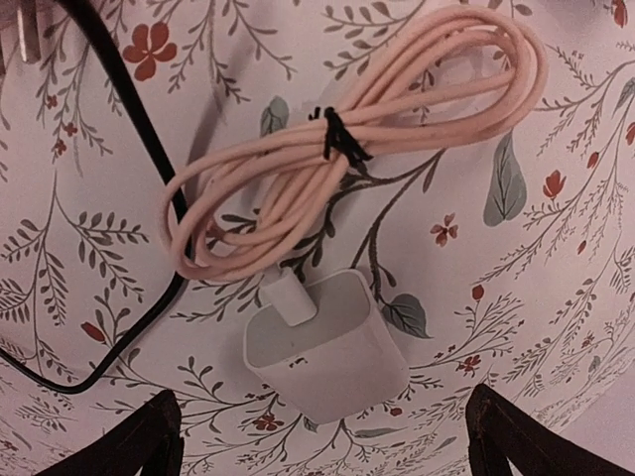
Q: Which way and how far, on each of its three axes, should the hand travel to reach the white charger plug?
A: left: 0.0 cm / up: 2.4 cm / forward: 0.4 cm
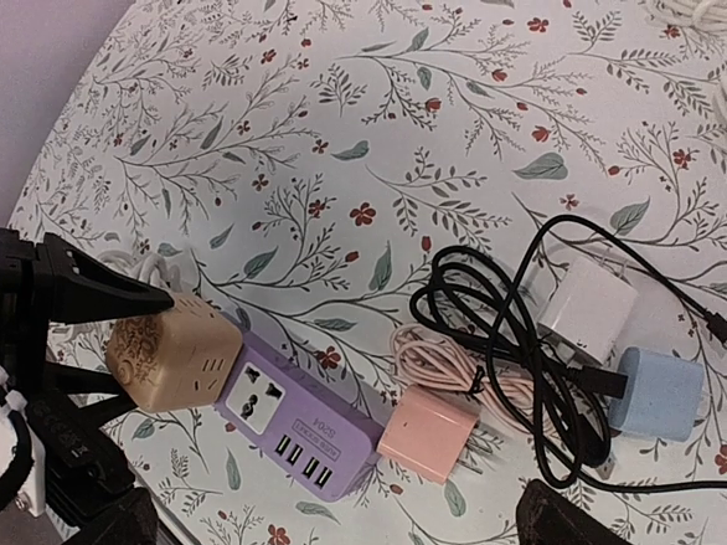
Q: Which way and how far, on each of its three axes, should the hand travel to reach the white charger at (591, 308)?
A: right: 12.8 cm / up: 0.4 cm / forward: 10.1 cm
